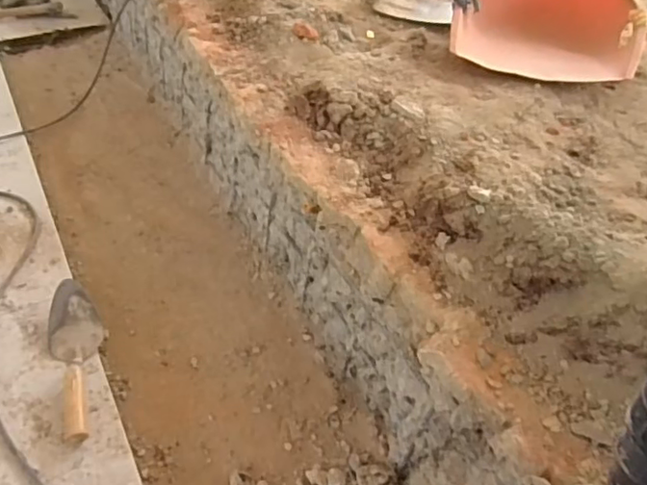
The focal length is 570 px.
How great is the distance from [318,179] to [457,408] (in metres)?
0.449

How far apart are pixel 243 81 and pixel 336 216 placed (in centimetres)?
43.7

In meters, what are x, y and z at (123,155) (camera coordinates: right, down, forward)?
(-0.520, -0.227, 1.451)

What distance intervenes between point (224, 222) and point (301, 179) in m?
0.351

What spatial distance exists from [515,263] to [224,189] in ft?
2.424

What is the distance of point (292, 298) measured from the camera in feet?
3.676

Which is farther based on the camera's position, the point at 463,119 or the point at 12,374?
the point at 463,119

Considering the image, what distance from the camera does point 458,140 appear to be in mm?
1047

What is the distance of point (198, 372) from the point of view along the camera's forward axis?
1020 millimetres

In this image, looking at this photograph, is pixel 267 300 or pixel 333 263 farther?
pixel 267 300

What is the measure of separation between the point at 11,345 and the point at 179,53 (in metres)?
0.801

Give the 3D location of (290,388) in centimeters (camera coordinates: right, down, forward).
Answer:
(-5.9, 25.4, 100.5)

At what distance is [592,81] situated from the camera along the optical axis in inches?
49.41

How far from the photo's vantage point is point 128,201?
52.04 inches

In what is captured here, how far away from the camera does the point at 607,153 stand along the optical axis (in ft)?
3.476

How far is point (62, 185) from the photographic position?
52.57 inches

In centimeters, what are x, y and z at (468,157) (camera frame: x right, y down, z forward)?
(25.0, -14.8, 99.6)

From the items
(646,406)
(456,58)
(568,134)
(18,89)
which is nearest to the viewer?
(646,406)

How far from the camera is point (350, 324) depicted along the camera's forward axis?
935 mm

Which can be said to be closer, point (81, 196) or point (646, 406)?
point (646, 406)

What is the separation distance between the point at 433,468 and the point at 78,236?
2.834 feet

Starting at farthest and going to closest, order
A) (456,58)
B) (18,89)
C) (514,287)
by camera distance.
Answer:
(18,89) → (456,58) → (514,287)

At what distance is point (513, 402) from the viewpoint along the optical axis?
0.723 m
